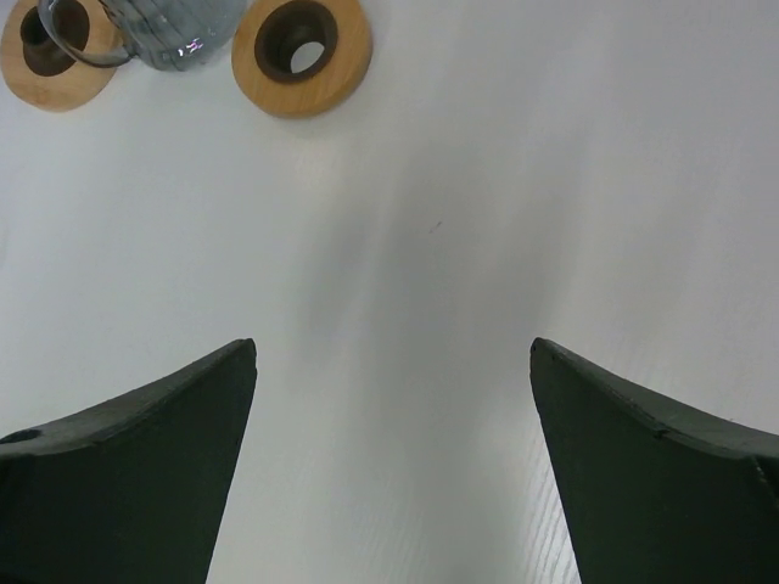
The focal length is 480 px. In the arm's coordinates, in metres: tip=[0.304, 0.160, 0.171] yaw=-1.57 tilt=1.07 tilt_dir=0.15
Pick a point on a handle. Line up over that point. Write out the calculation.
Handle: at (119, 55)
Going straight down, the gripper lands at: (457, 361)
Gap right in the picture ~ -0.264 m
Gap up in the picture ~ 0.246 m
Picture right, in the arm's axes = (cos(yaw), sin(yaw)) = (cos(-1.57), sin(-1.57)) = (0.001, -1.000)
Picture up, in the arm's axes = (-sin(yaw), cos(yaw)) = (1.000, 0.001)
Move = gap right * picture right + gap up * picture up = -0.264 * (0.001, -1.000) + 0.246 * (1.000, 0.001) = (0.246, 0.264) m
Target = tip + move = (0.304, 0.160) + (0.246, 0.264) = (0.550, 0.424) m
Distance to move = sqrt(0.246**2 + 0.264**2) = 0.361 m
Lined up before moving (within 0.02 m)? 0.361 >= 0.02, so no
